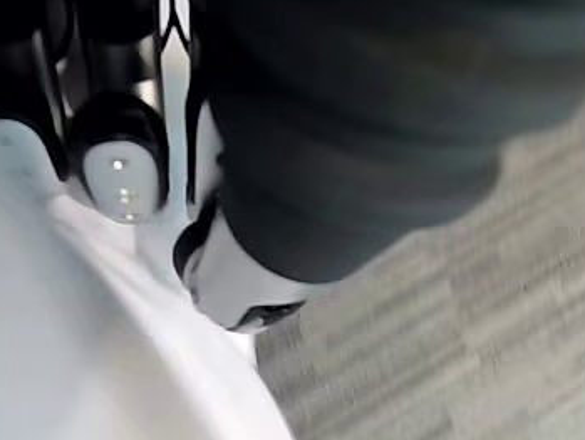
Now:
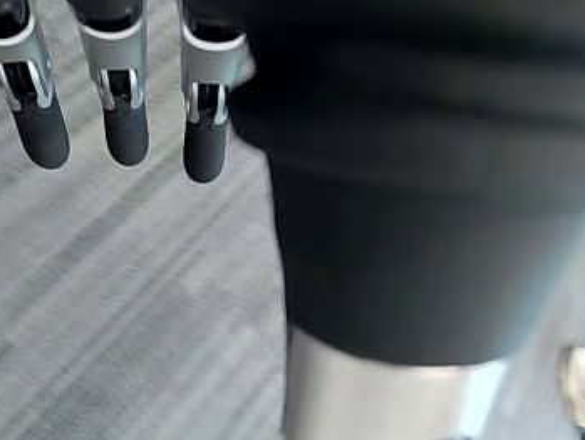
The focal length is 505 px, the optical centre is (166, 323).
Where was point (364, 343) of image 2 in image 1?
on the gripper
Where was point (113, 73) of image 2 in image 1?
moved
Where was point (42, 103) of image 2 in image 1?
moved
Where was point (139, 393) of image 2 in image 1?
hidden
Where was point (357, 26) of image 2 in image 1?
on the gripper
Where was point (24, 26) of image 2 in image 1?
on the gripper
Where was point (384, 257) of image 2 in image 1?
on the gripper
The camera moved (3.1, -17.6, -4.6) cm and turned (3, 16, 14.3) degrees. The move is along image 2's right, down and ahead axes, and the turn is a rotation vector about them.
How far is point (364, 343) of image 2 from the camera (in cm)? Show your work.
Match in image 1: it moves with the camera, so can't triangulate
Depth ≈ 6.3 cm
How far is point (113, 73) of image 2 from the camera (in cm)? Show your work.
Match in image 1: it moved, so can't triangulate
Depth ≈ 15.2 cm
